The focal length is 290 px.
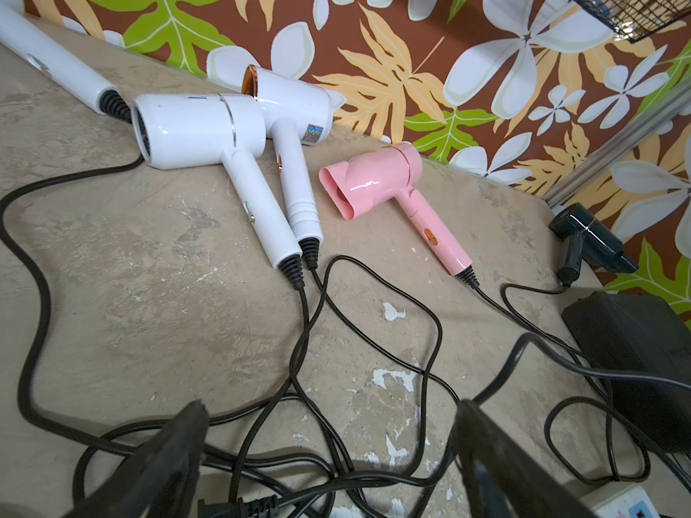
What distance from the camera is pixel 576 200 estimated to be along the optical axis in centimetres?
75.4

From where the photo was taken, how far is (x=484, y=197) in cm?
60.5

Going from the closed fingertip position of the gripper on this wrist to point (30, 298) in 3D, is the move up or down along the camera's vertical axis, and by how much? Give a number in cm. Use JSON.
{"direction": "up", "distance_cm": 2.3}

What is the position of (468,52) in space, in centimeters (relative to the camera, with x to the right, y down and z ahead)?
(20.4, -32.3, 48.7)

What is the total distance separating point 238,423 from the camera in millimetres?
212

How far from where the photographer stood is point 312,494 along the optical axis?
19.4 cm

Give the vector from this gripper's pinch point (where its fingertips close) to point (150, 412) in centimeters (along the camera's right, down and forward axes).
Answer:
(-12.9, 4.8, 9.8)

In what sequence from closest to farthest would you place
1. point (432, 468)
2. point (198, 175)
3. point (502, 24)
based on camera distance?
point (432, 468) → point (198, 175) → point (502, 24)

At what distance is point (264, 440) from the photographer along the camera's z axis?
0.215 meters

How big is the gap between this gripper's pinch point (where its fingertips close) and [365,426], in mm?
180

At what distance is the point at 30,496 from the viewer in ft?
0.499

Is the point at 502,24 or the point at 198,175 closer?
the point at 198,175

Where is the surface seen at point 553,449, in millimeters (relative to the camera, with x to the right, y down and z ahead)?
(224, 193, 326)

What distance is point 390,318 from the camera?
32.6 centimetres

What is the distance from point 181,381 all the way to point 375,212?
30.0cm

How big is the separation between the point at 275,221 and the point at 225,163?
86 mm

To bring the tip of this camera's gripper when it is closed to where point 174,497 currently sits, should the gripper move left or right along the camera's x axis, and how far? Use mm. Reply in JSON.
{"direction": "left", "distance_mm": 43}

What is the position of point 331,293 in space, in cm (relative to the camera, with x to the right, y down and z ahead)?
(-1.5, 3.4, 30.9)

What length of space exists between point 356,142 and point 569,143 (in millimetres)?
522

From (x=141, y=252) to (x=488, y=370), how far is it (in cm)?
38.2

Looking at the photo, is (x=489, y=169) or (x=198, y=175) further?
(x=489, y=169)

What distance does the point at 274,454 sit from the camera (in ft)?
0.699

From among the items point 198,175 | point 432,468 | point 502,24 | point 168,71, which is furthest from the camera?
point 502,24

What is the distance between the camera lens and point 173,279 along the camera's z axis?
0.245m

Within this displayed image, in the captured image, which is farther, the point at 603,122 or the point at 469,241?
the point at 603,122

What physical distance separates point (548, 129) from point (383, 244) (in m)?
0.516

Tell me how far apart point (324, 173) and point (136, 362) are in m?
0.259
